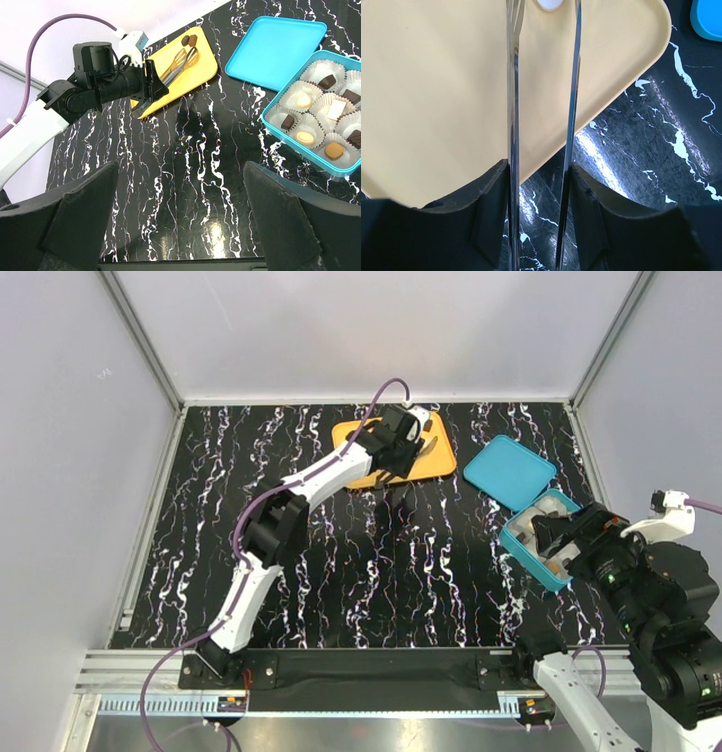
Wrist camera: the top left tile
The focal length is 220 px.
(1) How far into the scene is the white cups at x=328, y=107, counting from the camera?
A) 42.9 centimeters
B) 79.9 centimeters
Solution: A
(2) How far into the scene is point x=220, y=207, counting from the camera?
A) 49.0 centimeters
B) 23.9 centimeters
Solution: A
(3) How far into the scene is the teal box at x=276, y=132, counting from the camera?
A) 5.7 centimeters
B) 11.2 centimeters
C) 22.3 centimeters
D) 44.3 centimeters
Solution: D
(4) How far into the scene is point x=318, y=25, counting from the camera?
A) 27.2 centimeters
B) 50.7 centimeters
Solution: B
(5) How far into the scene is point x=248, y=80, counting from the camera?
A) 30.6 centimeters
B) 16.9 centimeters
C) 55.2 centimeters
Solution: C
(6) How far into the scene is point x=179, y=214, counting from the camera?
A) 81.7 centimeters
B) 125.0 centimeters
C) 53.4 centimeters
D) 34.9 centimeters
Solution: C
